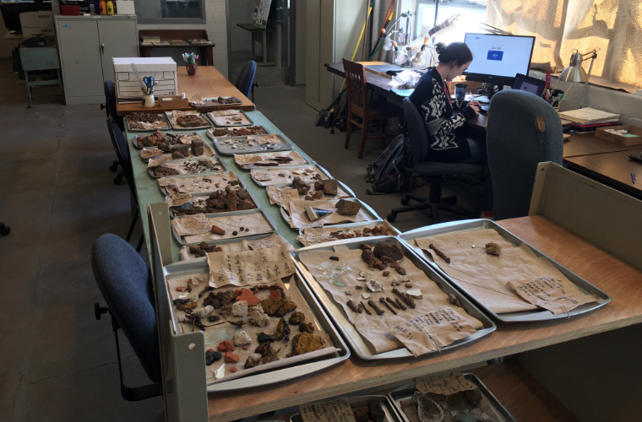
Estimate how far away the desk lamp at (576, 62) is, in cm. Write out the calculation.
Endpoints: (558, 79), (598, 48)
Actual span ≈ 32.0 cm
Span in pixels = √((598 − 558)² + (79 − 48)²) = 51 px
Focal length ≈ 500 px
Distance = focal length × actual span ÷ span in pixels = 500 × 32.0 ÷ 51 = 313.7 cm
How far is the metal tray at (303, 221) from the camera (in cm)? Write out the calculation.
Endpoints: (282, 215), (369, 214)
Actual span ≈ 33.6 cm
Span in pixels = √((369 − 282)² + (215 − 214)²) = 87 px
Distance = focal length × actual span ÷ span in pixels = 500 × 33.6 ÷ 87 = 193.1 cm
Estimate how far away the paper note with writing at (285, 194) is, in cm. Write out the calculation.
Endpoints: (268, 196), (297, 189)
Actual span ≈ 12.4 cm
Span in pixels = √((297 − 268)² + (196 − 189)²) = 30 px
Distance = focal length × actual span ÷ span in pixels = 500 × 12.4 ÷ 30 = 206.7 cm
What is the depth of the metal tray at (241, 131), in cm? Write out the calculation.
Endpoints: (208, 133), (264, 129)
Actual span ≈ 33.6 cm
Span in pixels = √((264 − 208)² + (133 − 129)²) = 56 px
Distance = focal length × actual span ÷ span in pixels = 500 × 33.6 ÷ 56 = 300.0 cm
